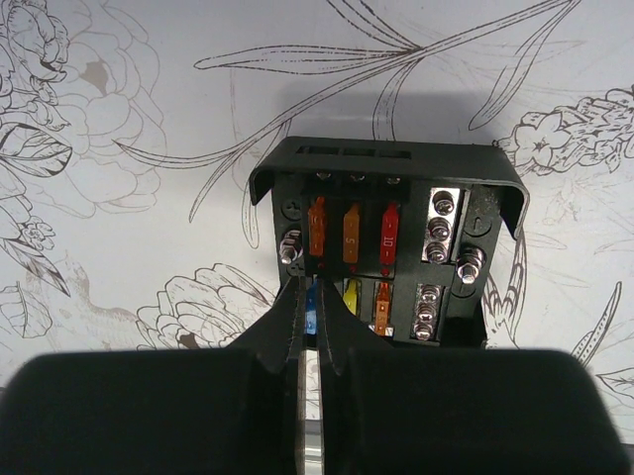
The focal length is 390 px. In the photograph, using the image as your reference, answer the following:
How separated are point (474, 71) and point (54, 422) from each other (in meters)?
0.141

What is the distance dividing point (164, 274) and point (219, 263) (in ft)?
0.120

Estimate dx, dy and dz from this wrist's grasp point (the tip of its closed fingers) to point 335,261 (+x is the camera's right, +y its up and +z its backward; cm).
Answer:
(1.3, 0.9, 0.6)

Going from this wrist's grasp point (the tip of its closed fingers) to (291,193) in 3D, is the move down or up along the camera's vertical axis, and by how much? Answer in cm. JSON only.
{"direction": "up", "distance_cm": 3.4}

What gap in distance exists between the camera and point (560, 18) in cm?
11.6

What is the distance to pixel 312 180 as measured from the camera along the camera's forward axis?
0.437 feet

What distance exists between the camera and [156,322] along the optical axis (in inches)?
9.31

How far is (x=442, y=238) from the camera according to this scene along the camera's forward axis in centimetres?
12.9

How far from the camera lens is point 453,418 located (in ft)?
0.101

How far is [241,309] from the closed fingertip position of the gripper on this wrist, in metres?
0.077

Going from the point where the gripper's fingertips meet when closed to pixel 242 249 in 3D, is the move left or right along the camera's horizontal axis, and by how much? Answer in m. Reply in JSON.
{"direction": "left", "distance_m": 0.031}

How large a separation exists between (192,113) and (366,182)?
0.261 feet

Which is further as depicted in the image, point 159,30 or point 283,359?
point 159,30

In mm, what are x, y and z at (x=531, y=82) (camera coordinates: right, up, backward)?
(71, 52, -127)

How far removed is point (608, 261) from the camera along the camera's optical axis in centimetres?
15.5

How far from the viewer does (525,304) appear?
0.570 ft

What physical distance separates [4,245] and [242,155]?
0.565 ft

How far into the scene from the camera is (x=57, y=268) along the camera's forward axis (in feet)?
0.752

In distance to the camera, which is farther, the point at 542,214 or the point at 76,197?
the point at 76,197

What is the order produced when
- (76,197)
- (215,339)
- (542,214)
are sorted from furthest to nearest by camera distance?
1. (215,339)
2. (76,197)
3. (542,214)

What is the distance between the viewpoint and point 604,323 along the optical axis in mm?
170

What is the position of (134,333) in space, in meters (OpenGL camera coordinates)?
(-0.118, -0.061, -0.248)

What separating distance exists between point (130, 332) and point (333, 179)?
0.189 m

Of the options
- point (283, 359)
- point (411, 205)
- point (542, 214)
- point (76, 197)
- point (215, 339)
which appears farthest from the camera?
point (215, 339)

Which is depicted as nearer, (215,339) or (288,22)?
(288,22)

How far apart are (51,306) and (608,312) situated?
31.3cm

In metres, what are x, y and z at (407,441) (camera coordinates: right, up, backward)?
(0.007, -0.016, -0.030)
